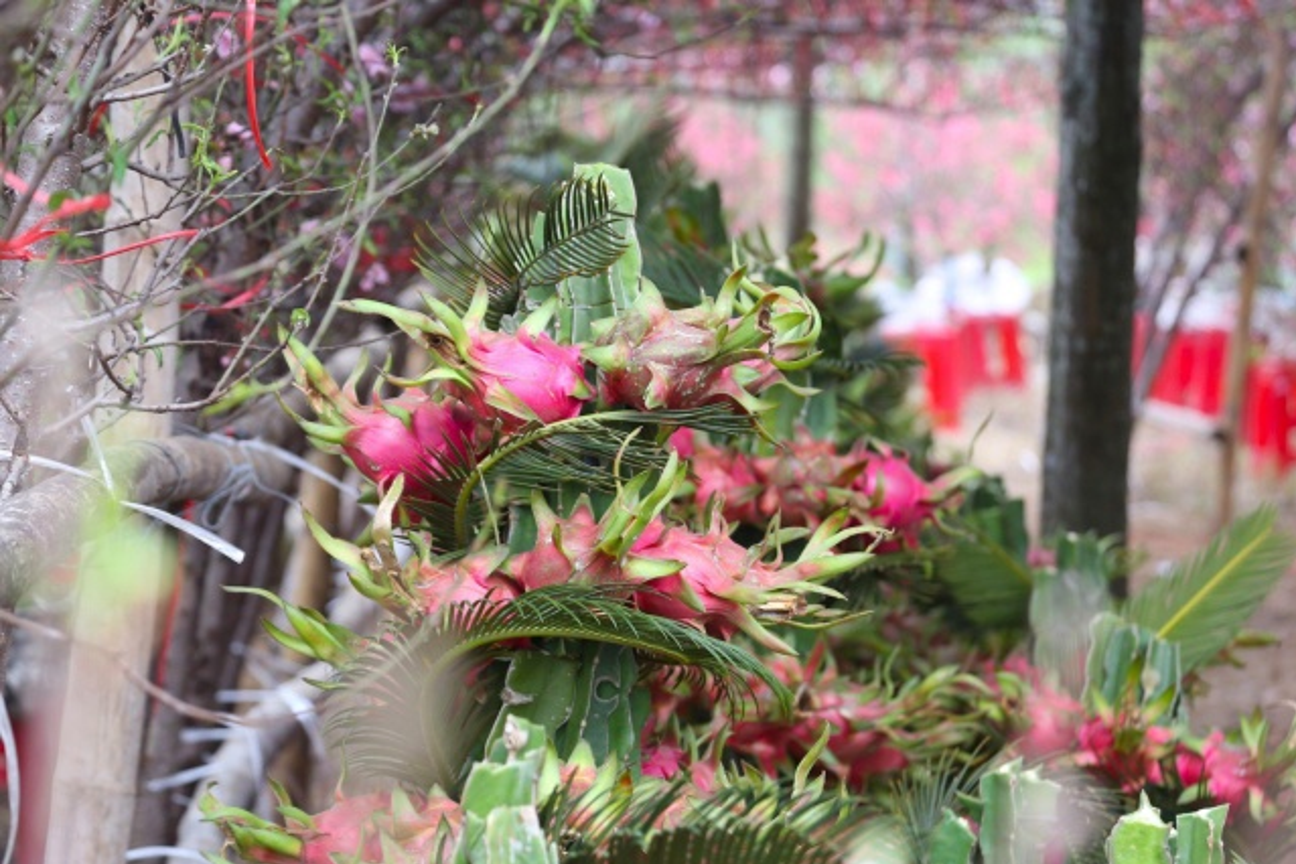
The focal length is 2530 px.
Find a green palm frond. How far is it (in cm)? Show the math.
Location: (469, 674)
Opposite edges: (331, 718), (749, 654)
Span in pixels = √((749 − 331)² + (718 − 654)²) = 423 px
Physical span ≈ 33.1 cm
Depth = focal length × physical span ÷ span in pixels = 2530 × 33.1 ÷ 423 = 198.0 cm
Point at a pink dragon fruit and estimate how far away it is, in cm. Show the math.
Location: (497, 360)
Opposite edges: (341, 303), (587, 400)
Span in pixels = √((587 − 341)² + (400 − 303)²) = 264 px
Physical span ≈ 20.9 cm
Depth = focal length × physical span ÷ span in pixels = 2530 × 20.9 ÷ 264 = 200.3 cm
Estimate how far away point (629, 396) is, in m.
2.033
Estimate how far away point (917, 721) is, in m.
2.561
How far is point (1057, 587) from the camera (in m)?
2.865
